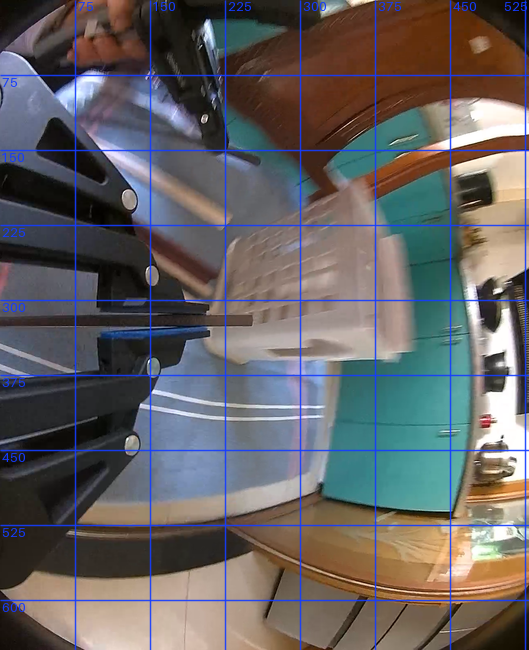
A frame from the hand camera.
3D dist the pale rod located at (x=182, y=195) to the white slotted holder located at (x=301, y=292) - 183 millimeters.
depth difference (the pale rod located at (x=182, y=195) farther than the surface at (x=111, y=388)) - 187 millimeters.
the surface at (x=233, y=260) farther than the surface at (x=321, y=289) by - 102 millimeters.
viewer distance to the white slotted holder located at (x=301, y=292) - 177 millimeters.
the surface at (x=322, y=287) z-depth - 166 millimeters.
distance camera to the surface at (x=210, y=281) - 265 millimeters.
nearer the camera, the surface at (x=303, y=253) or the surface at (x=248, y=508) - The surface at (x=303, y=253).
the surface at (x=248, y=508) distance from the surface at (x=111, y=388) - 1015 millimeters.
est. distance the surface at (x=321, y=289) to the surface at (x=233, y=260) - 133 millimeters.
